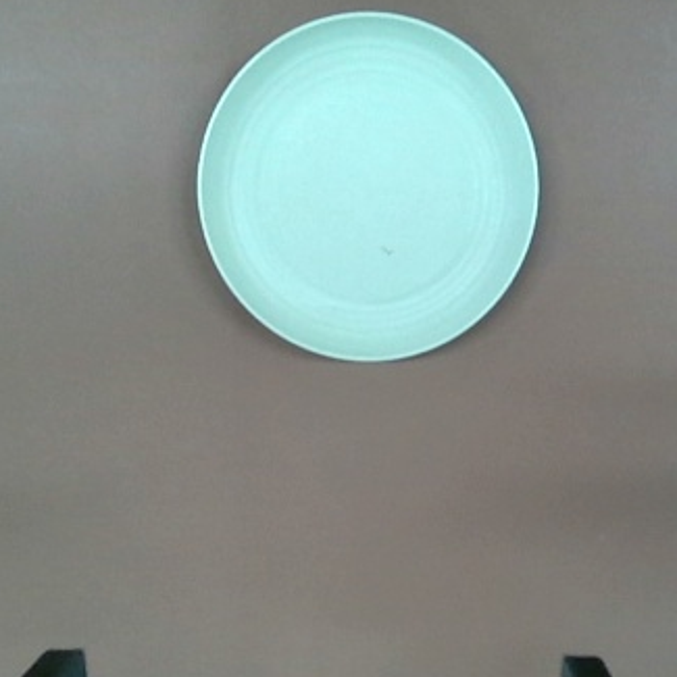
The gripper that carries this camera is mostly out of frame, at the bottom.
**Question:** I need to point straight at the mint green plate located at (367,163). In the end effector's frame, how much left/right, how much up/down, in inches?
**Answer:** 0.1 inches right / 6.4 inches up

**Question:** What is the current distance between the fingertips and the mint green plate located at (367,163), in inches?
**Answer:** 17.3 inches

